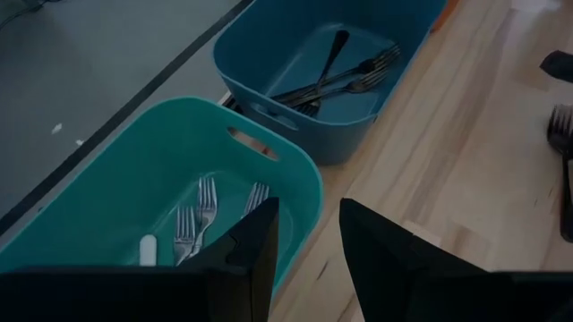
Closer to the jaws, the black utensil at (560,139) or is it the blue bin at (271,49)? Return JSON.
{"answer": "blue bin"}
